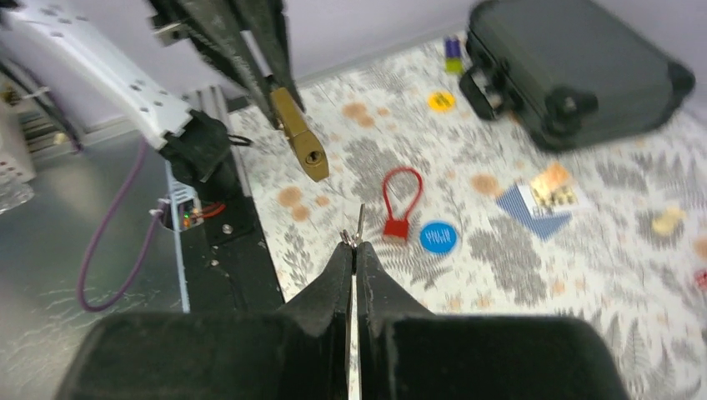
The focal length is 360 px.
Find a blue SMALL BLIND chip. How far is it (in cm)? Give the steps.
Location: (438, 233)
Edges: (420, 237), (457, 237)
Span in the image = 457 - 420 = 37 px
Actual span ≈ 5.0 cm
Depth = focal length * actual span / span in the image = 360 * 5.0 / 37 = 48.6 cm
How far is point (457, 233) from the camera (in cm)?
50.6
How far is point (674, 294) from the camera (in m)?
0.43
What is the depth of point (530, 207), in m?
0.52
